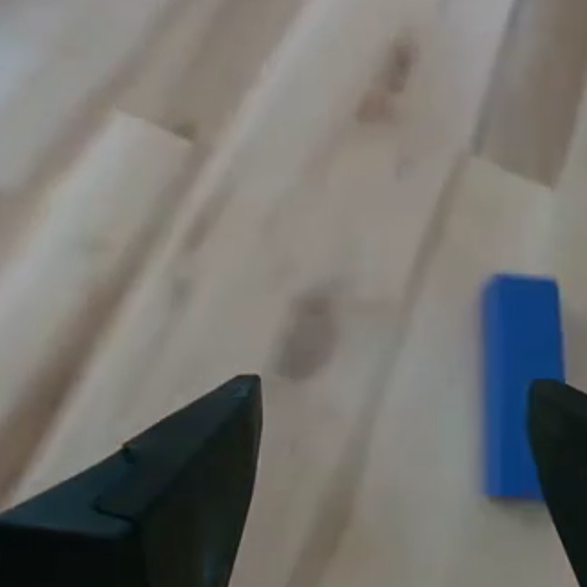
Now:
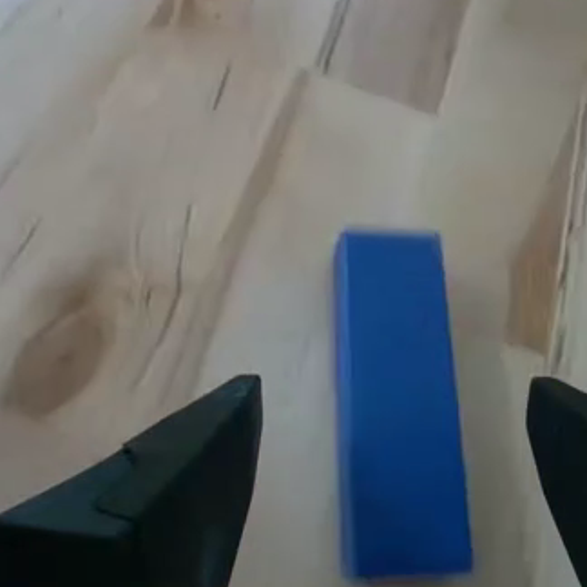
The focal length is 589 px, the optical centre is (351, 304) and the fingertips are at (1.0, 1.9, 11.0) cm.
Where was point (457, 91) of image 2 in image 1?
[573, 170]
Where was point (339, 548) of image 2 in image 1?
[482, 478]
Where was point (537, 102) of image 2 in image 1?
out of view
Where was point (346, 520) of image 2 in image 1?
[491, 464]
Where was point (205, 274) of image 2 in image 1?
[397, 298]
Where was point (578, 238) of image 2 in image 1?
out of view
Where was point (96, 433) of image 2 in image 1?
[333, 396]
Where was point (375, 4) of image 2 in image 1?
[515, 98]
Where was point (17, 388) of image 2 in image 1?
[285, 362]
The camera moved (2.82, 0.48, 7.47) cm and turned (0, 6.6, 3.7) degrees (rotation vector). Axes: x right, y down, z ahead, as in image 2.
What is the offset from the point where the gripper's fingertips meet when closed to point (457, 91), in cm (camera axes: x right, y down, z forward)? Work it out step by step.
In image 1: (573, 170)
Lens distortion: small
Corrected for the turn = (573, 170) rotated by (0, -6.6, -3.7) degrees = (490, 163)
Disparity in y = 163 - 91 = 72 px
Pixels from centre = 163 - 304 = -141 px
Depth = (focal length · move down - pixels from centre · move ahead) / disparity = (589 · 0.48 - (-141) · 7.47) / 72 = (282.72 - (-1053.27)) / 72 = 1335.99 / 72 = 18.6 cm
Right of the camera = (x - centre x) · depth / focal length = (457 - 351) · 18.6 / 589 = 3.3 cm
Down from the camera = (y - centre y) · depth / focal length = (91 - 304) · 18.6 / 589 = -6.7 cm
From the fingertips = (right, down, depth) - fingertips = (3.3, -6.7, 18.6) - (1.0, 1.9, 11.0) = (2.3, -8.6, 7.6) cm
Is that point where the fingertips would close? no
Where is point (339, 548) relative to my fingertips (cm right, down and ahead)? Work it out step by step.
In image 1: (482, 478)
Lens distortion: small
Corrected for the turn = (482, 478) rotated by (0, -6.6, -3.7) degrees = (423, 468)
Disparity in x = 423 - 339 = 84 px
Pixels from centre = 423 - 351 = 72 px
Depth = (focal length · move right - pixels from centre · move ahead) / disparity = (589 · 2.82 - 72 · 7.47) / 84 = (1660.98 - 537.84) / 84 = 1123.14 / 84 = 13.4 cm
Right of the camera = (x - centre x) · depth / focal length = (339 - 351) · 13.4 / 589 = -0.3 cm
Down from the camera = (y - centre y) · depth / focal length = (548 - 304) · 13.4 / 589 = 5.6 cm
From the fingertips = (right, down, depth) - fingertips = (-0.3, 5.6, 13.4) - (1.0, 1.9, 11.0) = (-1.3, 3.7, 2.4) cm
Is that point where the fingertips would close? no
